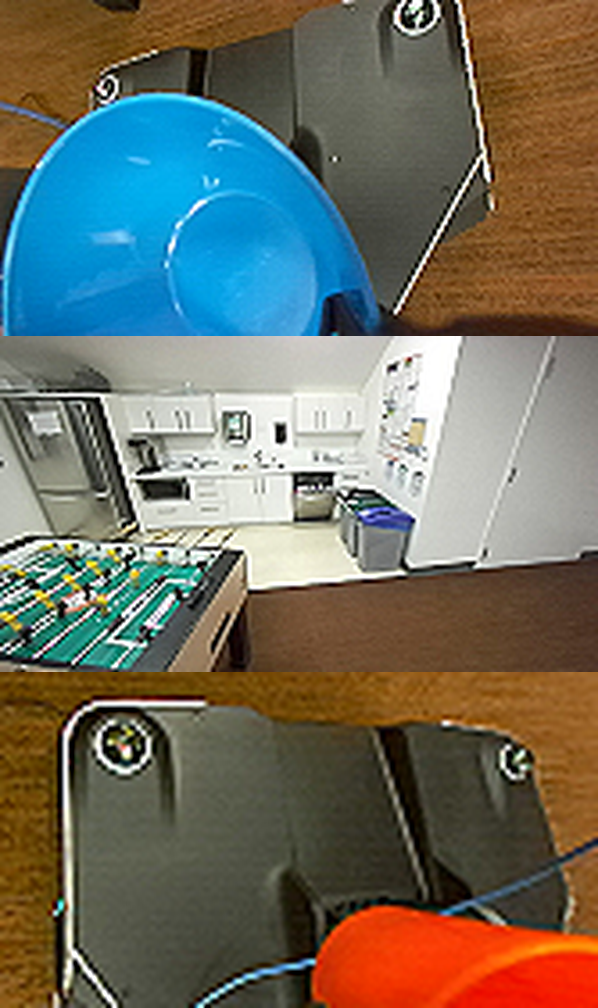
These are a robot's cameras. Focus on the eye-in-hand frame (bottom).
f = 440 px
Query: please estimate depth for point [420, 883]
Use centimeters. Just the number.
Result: 57.4
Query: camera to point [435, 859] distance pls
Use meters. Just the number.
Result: 0.570
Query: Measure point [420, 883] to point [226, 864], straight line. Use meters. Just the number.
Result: 0.264
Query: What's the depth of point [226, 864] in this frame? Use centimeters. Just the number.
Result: 44.0
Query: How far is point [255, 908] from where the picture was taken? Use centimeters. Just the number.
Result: 43.7
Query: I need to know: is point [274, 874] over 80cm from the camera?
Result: no
